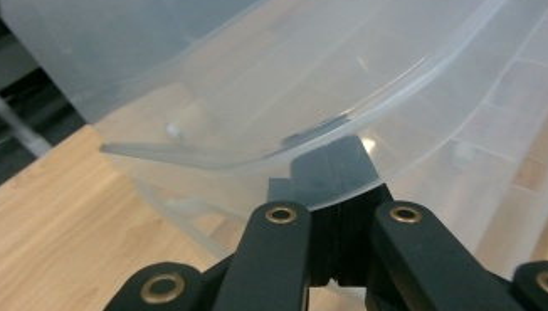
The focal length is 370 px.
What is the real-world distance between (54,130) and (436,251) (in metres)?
1.804

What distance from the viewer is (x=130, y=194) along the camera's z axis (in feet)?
1.084

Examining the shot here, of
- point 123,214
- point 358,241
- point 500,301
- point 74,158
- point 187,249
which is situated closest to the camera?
point 500,301

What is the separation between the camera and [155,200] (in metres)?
0.317

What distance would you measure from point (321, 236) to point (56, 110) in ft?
6.239

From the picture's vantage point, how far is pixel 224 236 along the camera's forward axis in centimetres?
27.9

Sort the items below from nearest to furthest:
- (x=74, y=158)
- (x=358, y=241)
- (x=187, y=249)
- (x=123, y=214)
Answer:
(x=358, y=241) → (x=187, y=249) → (x=123, y=214) → (x=74, y=158)

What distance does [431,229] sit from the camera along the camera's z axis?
2.74 inches

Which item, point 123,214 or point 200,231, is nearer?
point 200,231

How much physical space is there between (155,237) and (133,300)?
0.817 ft

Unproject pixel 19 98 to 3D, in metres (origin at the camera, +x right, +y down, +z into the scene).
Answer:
(-1.199, -0.269, 1.786)

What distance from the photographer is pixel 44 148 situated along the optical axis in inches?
57.49

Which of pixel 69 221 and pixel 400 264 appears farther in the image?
pixel 69 221

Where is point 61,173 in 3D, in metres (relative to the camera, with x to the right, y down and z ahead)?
(-0.208, 0.018, 0.368)

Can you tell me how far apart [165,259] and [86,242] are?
0.076 meters

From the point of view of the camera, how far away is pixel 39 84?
184.4 cm

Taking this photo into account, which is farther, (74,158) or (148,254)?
(74,158)

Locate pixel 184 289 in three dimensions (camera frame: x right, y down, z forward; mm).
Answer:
(-14, 22, 59)

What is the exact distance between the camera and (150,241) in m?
0.291

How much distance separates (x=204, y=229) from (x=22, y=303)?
5.57 inches

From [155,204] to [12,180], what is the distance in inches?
6.76

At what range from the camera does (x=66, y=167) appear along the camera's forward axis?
0.373m

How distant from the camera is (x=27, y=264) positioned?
0.300 m
